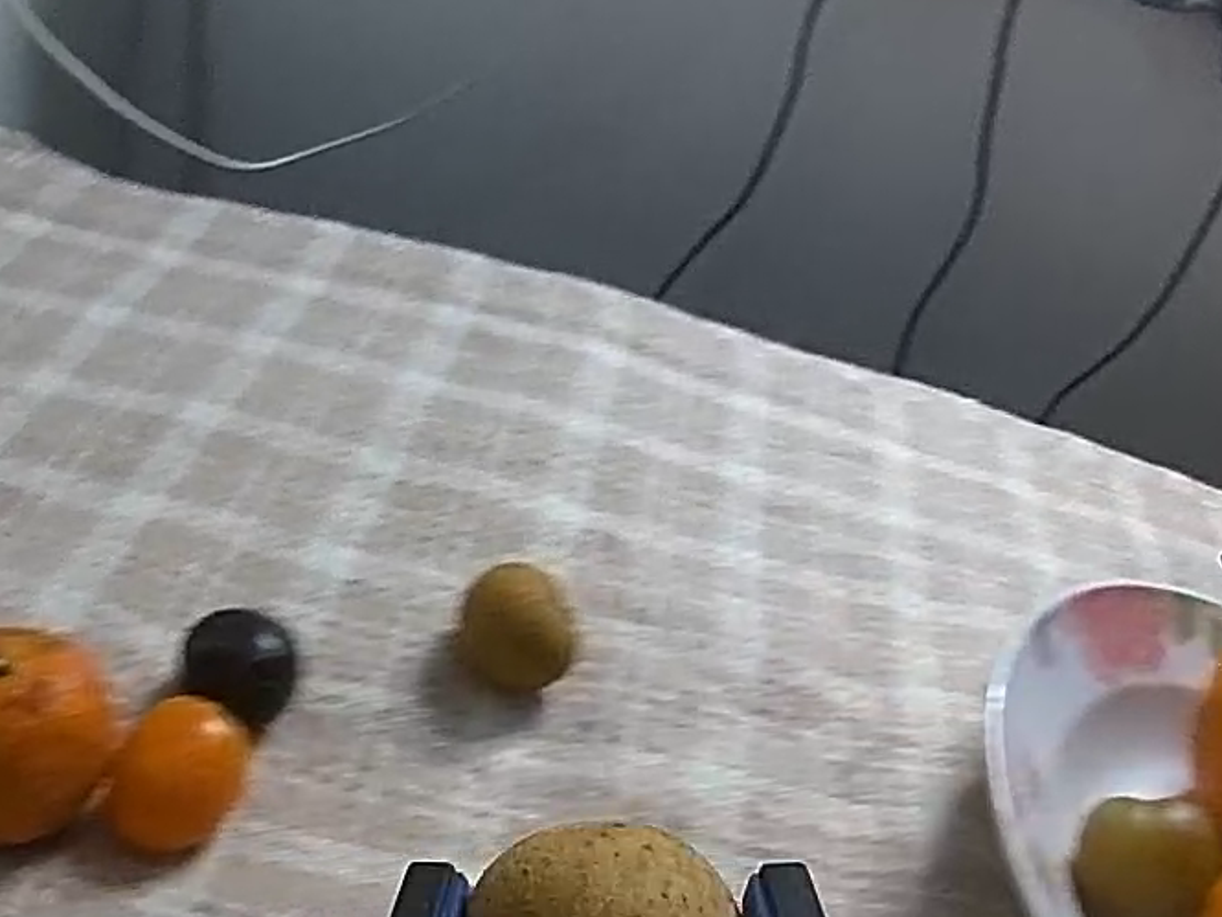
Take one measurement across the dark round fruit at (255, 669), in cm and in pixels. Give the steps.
Physical span ~ 2.4 cm
Edge pixels: (188, 632), (293, 690)
Span in pixels = sqrt((293 - 188)**2 + (690 - 632)**2) = 120 px
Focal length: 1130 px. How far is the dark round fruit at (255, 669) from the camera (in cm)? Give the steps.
Depth = focal length * physical span / span in pixels = 1130 * 2.4 / 120 = 22.6 cm
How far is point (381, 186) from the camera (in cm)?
51.3
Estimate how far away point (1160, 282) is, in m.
0.489
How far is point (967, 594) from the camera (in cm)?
31.4
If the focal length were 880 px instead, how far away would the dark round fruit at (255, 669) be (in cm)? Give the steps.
Depth = focal length * physical span / span in pixels = 880 * 2.4 / 120 = 17.6 cm
